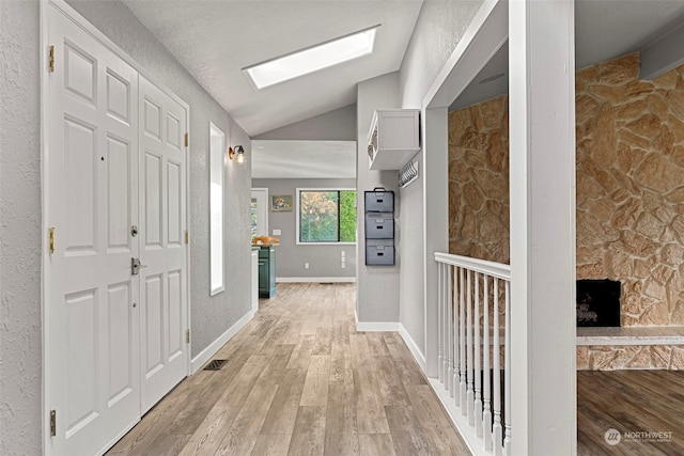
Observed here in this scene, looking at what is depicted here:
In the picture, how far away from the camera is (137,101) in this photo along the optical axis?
2574mm

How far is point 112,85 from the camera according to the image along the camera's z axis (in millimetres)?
2312

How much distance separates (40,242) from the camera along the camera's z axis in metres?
1.78

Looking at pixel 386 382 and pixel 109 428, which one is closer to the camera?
pixel 109 428

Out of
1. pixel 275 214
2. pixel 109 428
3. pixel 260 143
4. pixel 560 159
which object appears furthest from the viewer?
pixel 275 214

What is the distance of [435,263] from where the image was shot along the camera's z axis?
10.5ft

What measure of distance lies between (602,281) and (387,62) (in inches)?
114

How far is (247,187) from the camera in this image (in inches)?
224

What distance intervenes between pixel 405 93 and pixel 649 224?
8.02 ft

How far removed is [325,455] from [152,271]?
1471 millimetres

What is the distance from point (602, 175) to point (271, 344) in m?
3.34

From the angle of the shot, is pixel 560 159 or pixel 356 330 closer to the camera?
pixel 560 159

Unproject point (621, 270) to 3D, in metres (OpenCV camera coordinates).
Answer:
(2.38, 0.36, 3.89)

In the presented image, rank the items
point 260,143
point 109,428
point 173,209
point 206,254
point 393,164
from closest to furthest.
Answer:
1. point 109,428
2. point 173,209
3. point 206,254
4. point 393,164
5. point 260,143

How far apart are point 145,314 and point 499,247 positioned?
303 cm

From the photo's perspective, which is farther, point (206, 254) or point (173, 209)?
point (206, 254)

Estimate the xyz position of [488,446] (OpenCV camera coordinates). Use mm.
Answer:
(672, 1003, 2092)

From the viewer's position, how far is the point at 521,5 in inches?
61.9

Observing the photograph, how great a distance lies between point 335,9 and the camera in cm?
321

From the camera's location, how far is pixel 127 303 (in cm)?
245

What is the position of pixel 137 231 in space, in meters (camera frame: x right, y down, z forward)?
(-1.14, 0.02, 2.55)

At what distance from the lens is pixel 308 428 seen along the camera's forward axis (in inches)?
97.0

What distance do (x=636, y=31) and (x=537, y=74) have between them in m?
2.56
